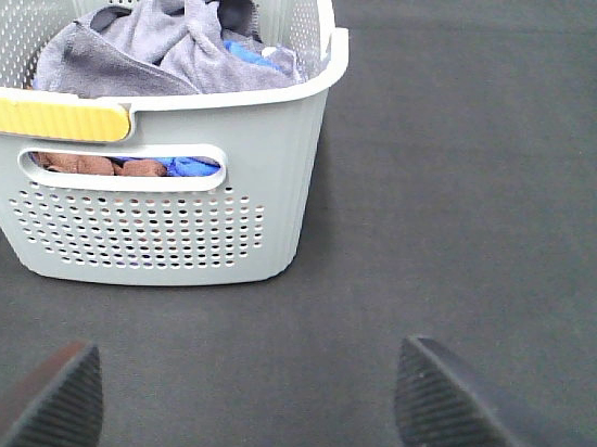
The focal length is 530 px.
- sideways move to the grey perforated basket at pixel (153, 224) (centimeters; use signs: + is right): -5.9
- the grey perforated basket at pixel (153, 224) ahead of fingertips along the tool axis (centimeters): 23.6
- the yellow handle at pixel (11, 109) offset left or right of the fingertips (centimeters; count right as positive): -11.8
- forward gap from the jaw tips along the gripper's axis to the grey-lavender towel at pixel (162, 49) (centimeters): 42.5
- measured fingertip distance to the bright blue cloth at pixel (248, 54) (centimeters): 44.0
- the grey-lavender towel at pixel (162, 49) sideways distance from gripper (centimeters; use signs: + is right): -7.3
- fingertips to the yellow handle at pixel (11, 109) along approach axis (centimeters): 18.2
